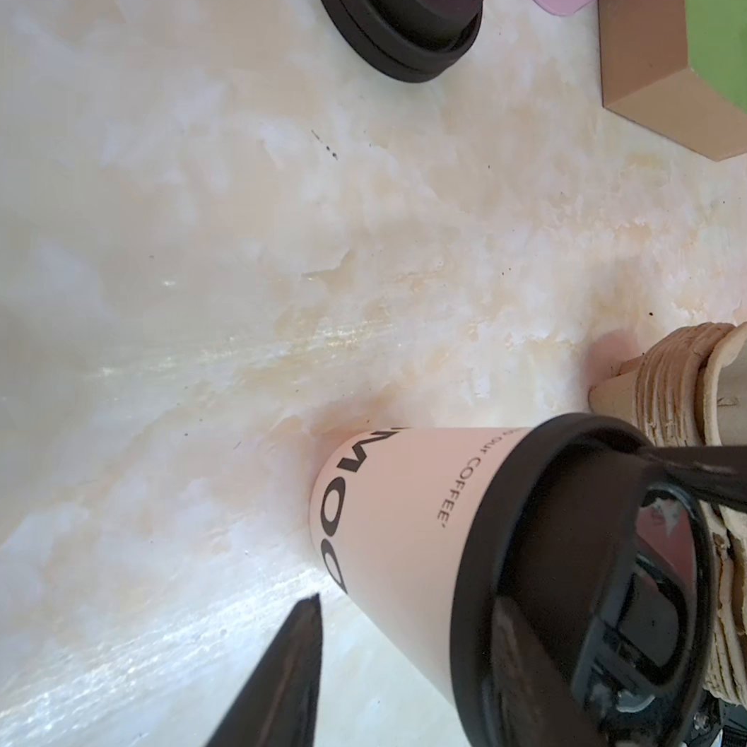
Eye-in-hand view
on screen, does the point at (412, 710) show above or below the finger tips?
below
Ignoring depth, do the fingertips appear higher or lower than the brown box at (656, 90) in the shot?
lower
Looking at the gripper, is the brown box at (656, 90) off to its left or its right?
right
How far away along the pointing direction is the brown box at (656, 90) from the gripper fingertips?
294 mm
